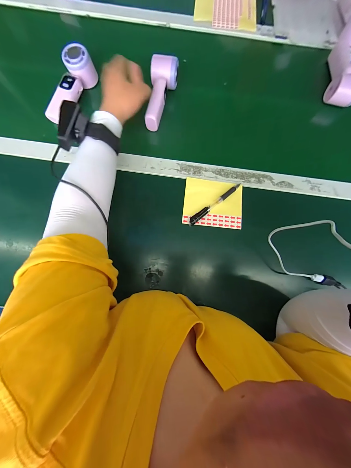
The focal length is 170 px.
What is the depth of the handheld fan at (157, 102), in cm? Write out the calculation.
Edge pixels: (165, 55), (157, 131)
Physical span parallel to the image plane ≈ 16.9 cm
Span in pixels = √((165 − 157)² + (131 − 55)²) = 76 px
Depth = focal length × physical span ÷ span in pixels = 170 × 16.9 ÷ 76 = 37.8 cm
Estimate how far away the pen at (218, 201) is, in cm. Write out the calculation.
Edge pixels: (189, 223), (239, 183)
Physical span parallel to the image plane ≈ 13.3 cm
Span in pixels = √((239 − 189)² + (223 − 183)²) = 64 px
Depth = focal length × physical span ÷ span in pixels = 170 × 13.3 ÷ 64 = 35.3 cm
